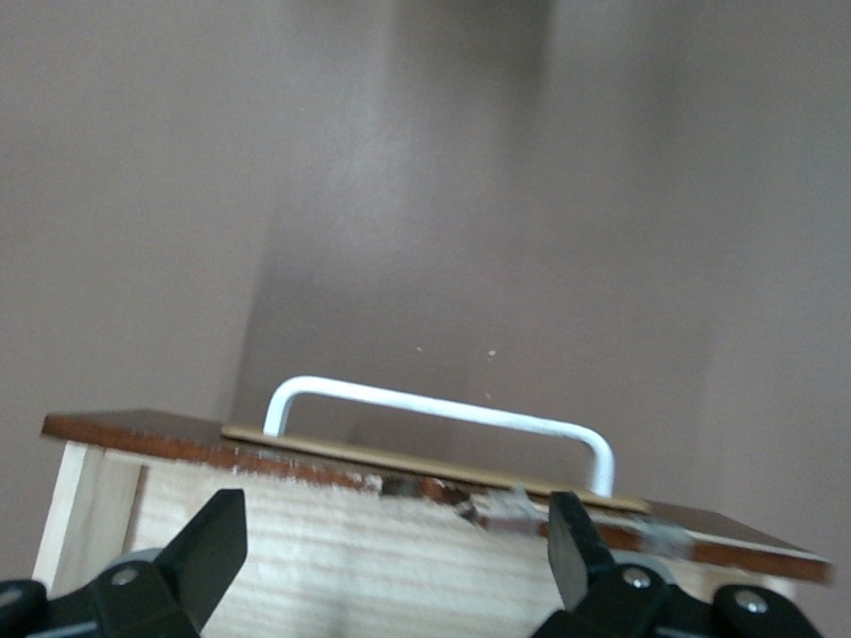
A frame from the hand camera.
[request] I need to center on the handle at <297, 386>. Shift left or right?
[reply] left
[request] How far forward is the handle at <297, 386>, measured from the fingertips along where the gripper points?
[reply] 8.9 centimetres
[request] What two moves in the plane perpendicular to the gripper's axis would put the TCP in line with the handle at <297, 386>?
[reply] left 5.4 centimetres and up 2.5 centimetres
